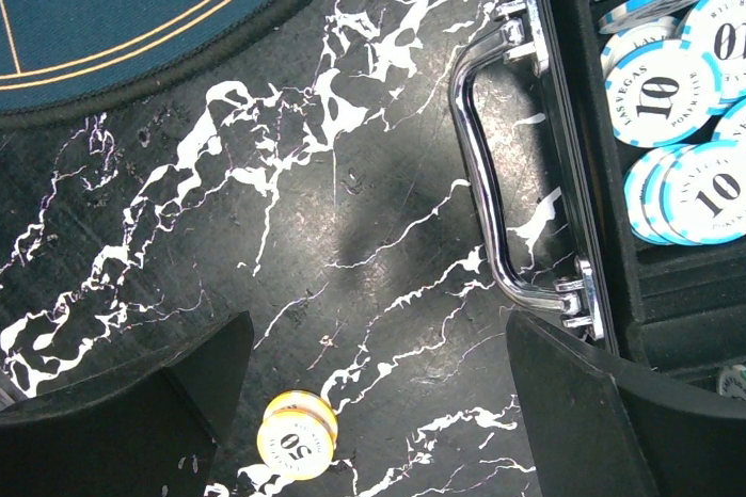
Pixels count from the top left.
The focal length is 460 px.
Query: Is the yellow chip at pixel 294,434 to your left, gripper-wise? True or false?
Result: true
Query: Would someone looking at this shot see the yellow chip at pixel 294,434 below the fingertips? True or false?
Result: true
